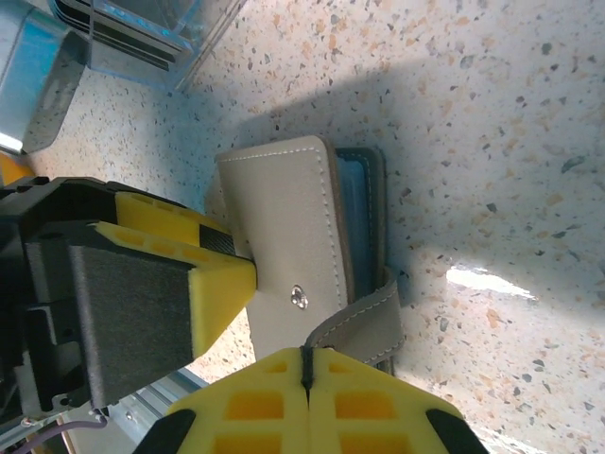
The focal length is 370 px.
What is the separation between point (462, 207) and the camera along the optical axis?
0.109 metres

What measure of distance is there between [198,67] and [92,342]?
0.405 ft

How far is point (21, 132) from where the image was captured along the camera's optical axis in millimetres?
107

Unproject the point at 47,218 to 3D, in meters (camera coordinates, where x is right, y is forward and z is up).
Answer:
(-0.093, 0.134, 0.004)

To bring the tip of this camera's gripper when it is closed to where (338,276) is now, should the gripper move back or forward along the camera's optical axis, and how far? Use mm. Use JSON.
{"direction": "forward", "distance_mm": 21}

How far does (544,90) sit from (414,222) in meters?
0.050

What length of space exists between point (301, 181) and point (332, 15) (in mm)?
55

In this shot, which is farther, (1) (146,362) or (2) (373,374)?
(1) (146,362)

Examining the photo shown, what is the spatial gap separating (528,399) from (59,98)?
17.6 centimetres

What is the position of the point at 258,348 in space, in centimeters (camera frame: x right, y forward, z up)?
(-2.1, 17.1, -5.4)

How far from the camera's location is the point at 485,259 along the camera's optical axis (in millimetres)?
109

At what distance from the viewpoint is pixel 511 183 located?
3.87 inches

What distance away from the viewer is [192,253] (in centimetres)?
13.4

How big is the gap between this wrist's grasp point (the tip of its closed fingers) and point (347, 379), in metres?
0.021

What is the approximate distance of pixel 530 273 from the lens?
0.102m

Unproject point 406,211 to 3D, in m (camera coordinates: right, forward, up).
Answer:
(0.033, 0.121, 0.006)

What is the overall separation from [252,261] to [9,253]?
0.081 metres

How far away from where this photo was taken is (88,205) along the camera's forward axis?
0.162 meters

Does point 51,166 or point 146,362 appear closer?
point 146,362

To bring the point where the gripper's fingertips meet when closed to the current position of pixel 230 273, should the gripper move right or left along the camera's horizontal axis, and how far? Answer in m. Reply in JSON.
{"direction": "left", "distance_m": 0.029}

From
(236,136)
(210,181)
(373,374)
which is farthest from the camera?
(210,181)

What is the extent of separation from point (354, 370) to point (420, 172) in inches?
2.56

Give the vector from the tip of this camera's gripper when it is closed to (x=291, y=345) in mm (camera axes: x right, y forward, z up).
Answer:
(-6, 54, -11)

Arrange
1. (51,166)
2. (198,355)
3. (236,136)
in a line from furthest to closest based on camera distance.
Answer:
1. (51,166)
2. (236,136)
3. (198,355)

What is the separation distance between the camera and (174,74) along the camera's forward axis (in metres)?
0.167

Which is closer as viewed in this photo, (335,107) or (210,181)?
(335,107)

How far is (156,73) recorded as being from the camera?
0.161 m
